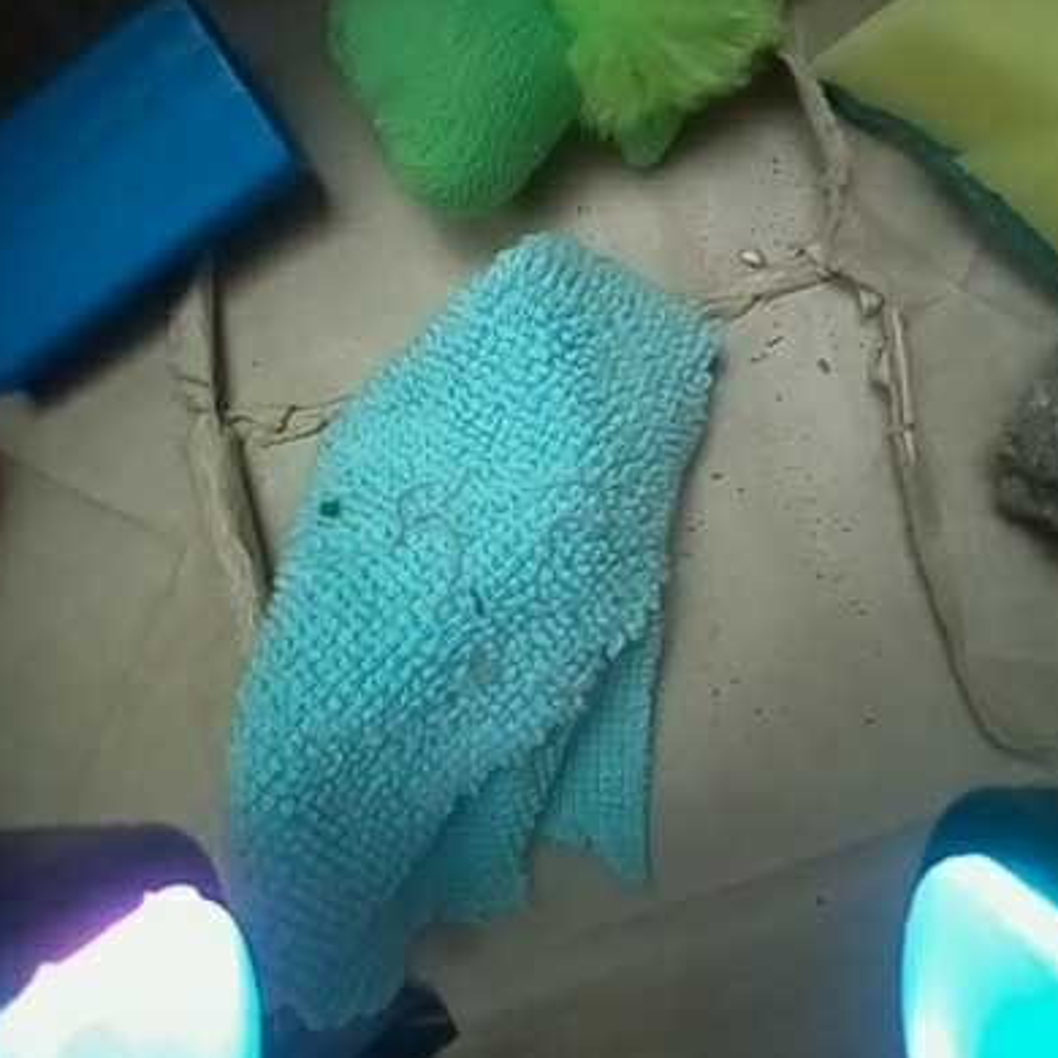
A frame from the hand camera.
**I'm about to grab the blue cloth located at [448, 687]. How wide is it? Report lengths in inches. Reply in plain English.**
About 2.2 in, judging by the image.

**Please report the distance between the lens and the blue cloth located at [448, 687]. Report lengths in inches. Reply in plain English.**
Looks like 4.5 in.

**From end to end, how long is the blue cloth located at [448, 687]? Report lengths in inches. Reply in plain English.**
Looks like 3.8 in.

